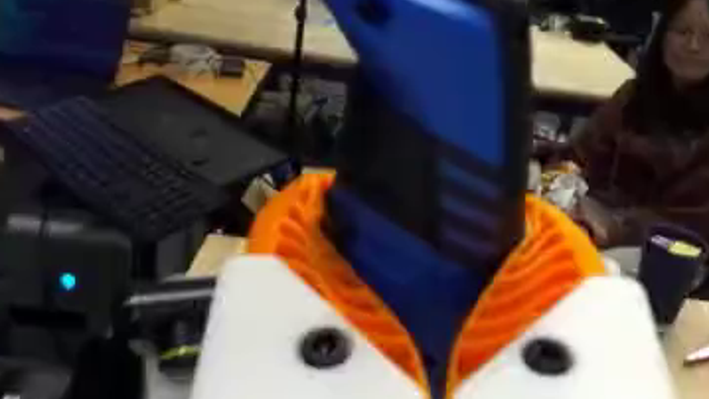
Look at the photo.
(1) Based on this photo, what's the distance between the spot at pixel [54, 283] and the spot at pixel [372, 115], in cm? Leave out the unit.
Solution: 165.2
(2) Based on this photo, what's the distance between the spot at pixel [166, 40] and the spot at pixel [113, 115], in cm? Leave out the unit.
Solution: 127.7
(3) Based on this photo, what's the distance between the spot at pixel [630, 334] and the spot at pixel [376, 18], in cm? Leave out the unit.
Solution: 7.7
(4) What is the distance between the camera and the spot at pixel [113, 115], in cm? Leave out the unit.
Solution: 126.0
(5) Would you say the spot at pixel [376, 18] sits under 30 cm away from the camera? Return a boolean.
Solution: true
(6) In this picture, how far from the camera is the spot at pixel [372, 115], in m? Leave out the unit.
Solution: 0.152
